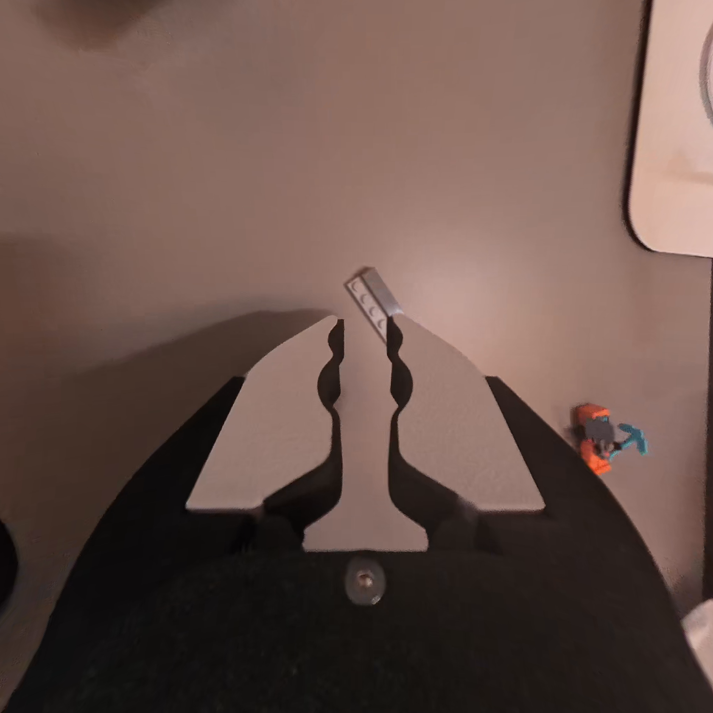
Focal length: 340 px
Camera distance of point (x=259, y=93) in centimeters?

15.4

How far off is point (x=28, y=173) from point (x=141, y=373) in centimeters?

9.3

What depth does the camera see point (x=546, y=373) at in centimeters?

20.9

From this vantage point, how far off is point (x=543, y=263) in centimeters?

19.7

